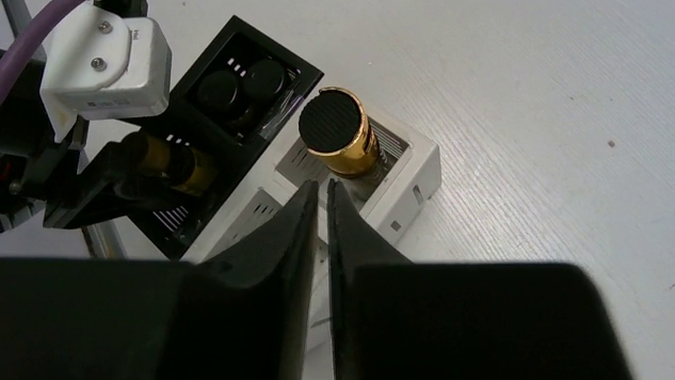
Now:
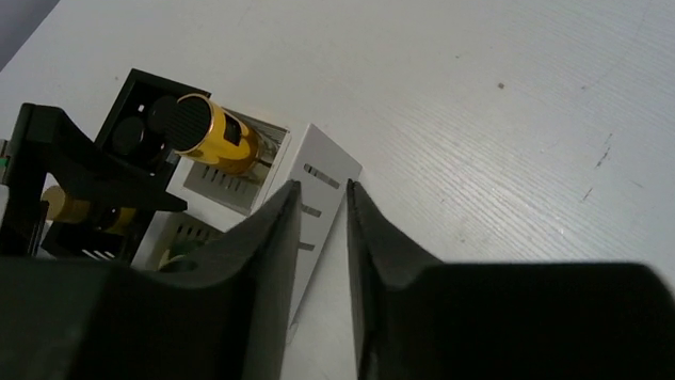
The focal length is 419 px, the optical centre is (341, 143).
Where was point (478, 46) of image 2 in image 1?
[596, 93]
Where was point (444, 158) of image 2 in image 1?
[531, 201]
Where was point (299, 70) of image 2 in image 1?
[393, 59]
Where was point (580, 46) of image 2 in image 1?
out of view
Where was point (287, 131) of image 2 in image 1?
[408, 146]
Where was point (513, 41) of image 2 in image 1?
[636, 100]
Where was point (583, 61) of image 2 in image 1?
out of view
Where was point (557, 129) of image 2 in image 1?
[659, 207]
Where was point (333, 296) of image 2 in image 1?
hidden
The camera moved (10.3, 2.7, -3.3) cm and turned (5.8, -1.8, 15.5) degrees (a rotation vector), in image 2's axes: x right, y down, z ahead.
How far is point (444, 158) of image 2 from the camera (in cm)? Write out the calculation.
Same point in image 1: (531, 201)
Lens distortion: small
Without the rotation = (531, 201) rotated by (-5.8, 1.8, -15.5) degrees = (564, 189)
Parallax in x = 564 - 444 = 120 px
Pixels from centre = 564 - 341 = 223 px
Depth = (focal length × move right - pixels from centre × move ahead) / parallax = (419 × 10.3 - 223 × (-3.3)) / 120 = (4315.7 - (-735.9)) / 120 = 5051.6 / 120 = 42.1 cm
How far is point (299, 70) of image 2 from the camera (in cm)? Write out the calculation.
Same point in image 1: (393, 59)
Lens distortion: small
Without the rotation = (393, 59) rotated by (-5.8, 1.8, -15.5) degrees = (387, 89)
Parallax in x = 387 - 299 = 88 px
Pixels from centre = 387 - 341 = 46 px
Depth = (focal length × move right - pixels from centre × move ahead) / parallax = (419 × 10.3 - 46 × (-3.3)) / 88 = (4315.7 - (-151.8)) / 88 = 4467.5 / 88 = 50.8 cm
